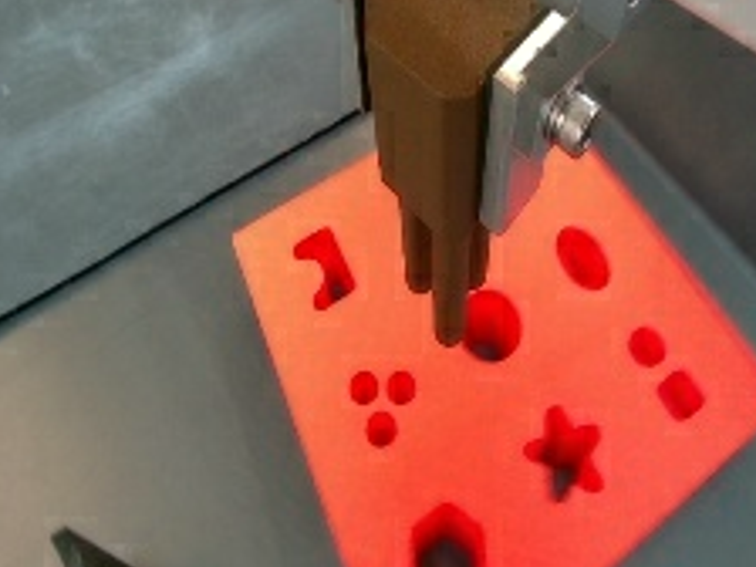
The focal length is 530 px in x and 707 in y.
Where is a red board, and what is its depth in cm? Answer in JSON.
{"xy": [470, 494], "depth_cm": 25.6}
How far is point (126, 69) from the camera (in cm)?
37.7
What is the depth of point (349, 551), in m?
0.245
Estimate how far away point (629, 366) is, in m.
0.284
